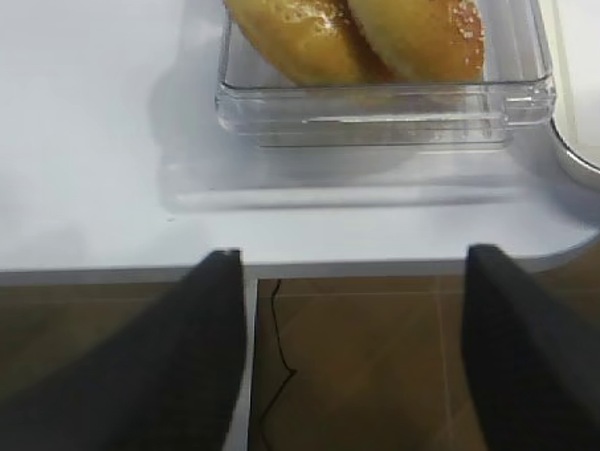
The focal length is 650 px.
Comparing the surface at <296, 163> and the surface at <0, 43>, the more distant object is the surface at <0, 43>.
The z-distance from the camera to the surface at <400, 441> is 1015 mm.
The vector from the surface at <296, 163> to the surface at <0, 43> has a length of 181 mm.
From where the picture was taken, the surface at <390, 380> is about 1058 mm away.
